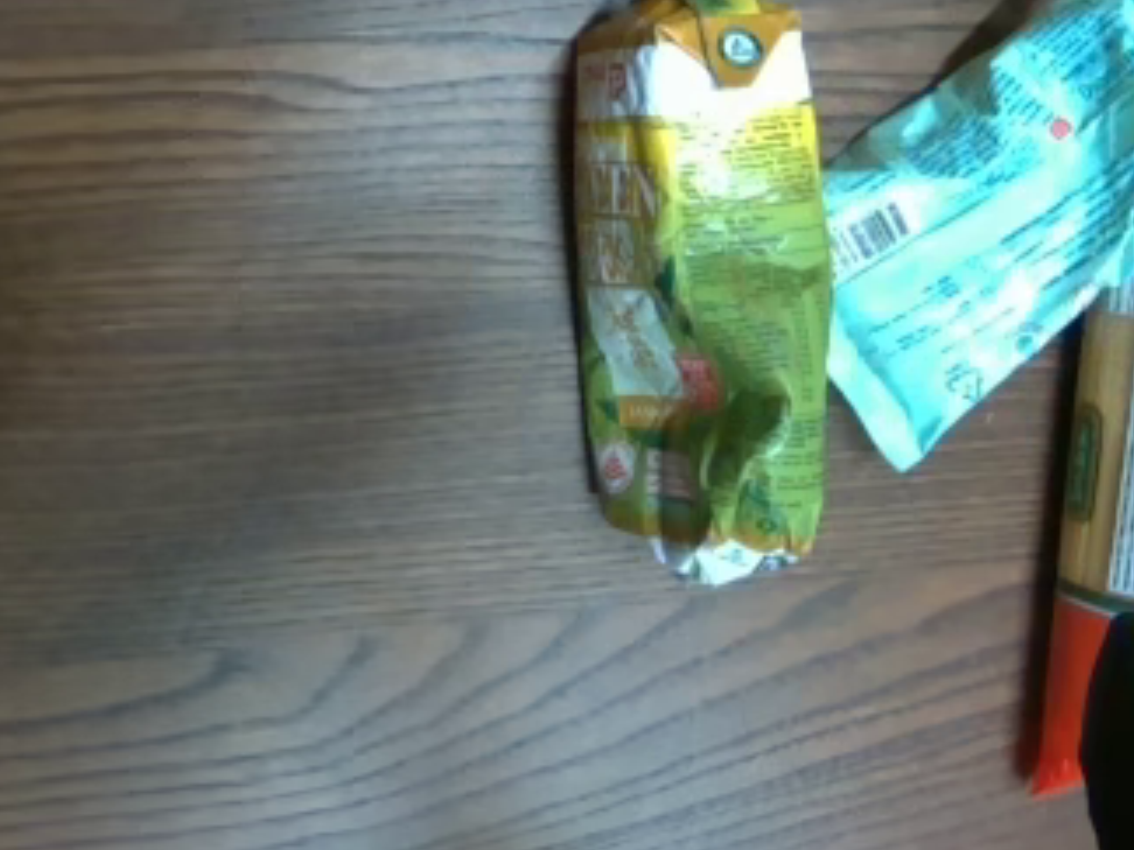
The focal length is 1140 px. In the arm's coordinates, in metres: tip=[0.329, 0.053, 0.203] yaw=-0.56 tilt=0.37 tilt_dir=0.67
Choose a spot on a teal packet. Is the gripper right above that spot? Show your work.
Teal packet: at (1051, 176)
Where the gripper would land: (367, 310)
Offset right in the image ≈ 0.174 m
Offset up in the image ≈ 0.038 m
Image right, in the arm's axes = (cos(yaw), sin(yaw)) = (cos(-0.56), sin(-0.56)) = (0.847, -0.531)
Image up, in the arm's axes = (-sin(yaw), cos(yaw)) = (0.531, 0.847)
Move = offset right × image right + offset up × image up = 0.174 × (0.847, -0.531) + 0.038 × (0.531, 0.847) = (0.168, -0.060) m
New position = tip + move = (0.329, 0.053) + (0.168, -0.060) = (0.497, -0.007) m
Length of the move = √(0.168² + (-0.060)²) = 0.178 m
Lined up (within 0.02 m)? 0.178 ≥ 0.02, so no
